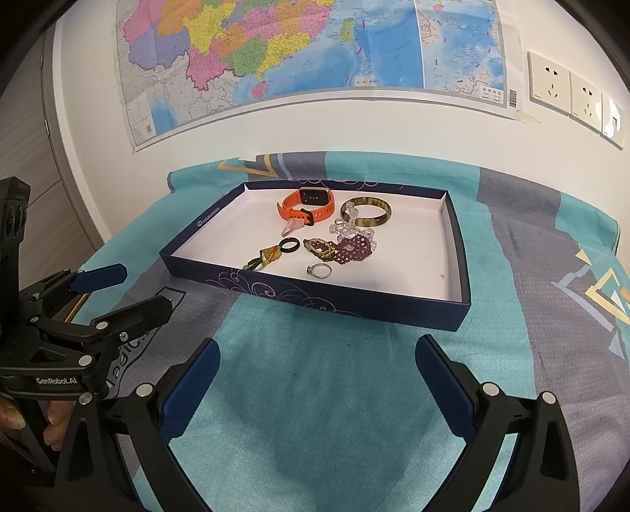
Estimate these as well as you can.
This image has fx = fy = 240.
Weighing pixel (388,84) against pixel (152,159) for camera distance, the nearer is pixel (388,84).
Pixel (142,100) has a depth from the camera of 398mm.
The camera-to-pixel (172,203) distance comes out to 444mm.
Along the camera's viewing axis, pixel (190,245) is 267mm out.
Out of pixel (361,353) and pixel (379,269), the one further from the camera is pixel (379,269).
